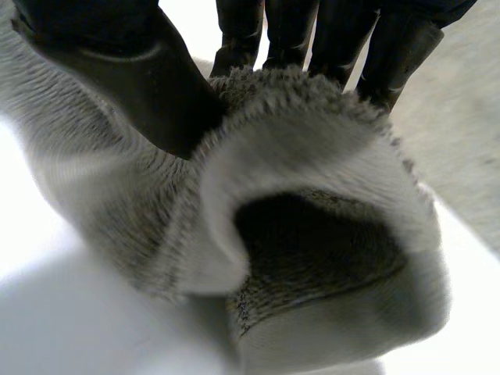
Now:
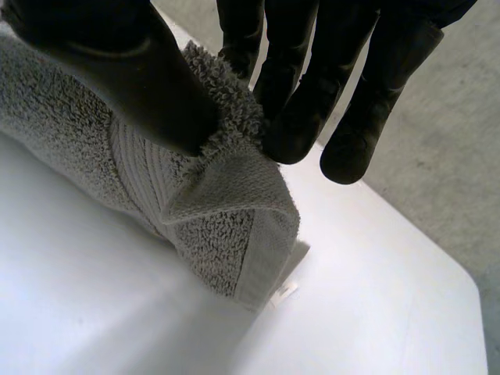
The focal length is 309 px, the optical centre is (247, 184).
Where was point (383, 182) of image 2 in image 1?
[440, 178]
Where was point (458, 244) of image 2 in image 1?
out of view
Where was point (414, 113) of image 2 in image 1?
[493, 101]
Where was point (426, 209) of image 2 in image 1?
[487, 213]
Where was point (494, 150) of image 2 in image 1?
out of view
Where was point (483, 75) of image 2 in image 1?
out of view
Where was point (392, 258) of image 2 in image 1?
[460, 265]
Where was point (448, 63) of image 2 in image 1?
out of view
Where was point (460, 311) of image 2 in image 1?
out of view
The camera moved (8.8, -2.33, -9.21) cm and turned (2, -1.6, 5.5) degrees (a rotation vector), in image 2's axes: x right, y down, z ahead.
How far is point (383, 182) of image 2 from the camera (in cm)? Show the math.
Same point in image 1: (440, 178)
Lens distortion: small
Without the rotation = (440, 178) rotated by (-2, 1.6, -5.5) degrees = (451, 170)
Shift in x = 451 - 383 = 68 px
Pixels from centre = 451 - 247 = 204 px
Depth = (focal length * move right - pixels from centre * move ahead) / shift = (309 * 8.8 - 204 * (-9.21)) / 68 = (2719.2 - (-1878.84)) / 68 = 4598.04 / 68 = 67.6 cm
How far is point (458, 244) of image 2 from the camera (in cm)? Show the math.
Same point in image 1: out of view, so can't triangulate
Depth ~ 62.0 cm
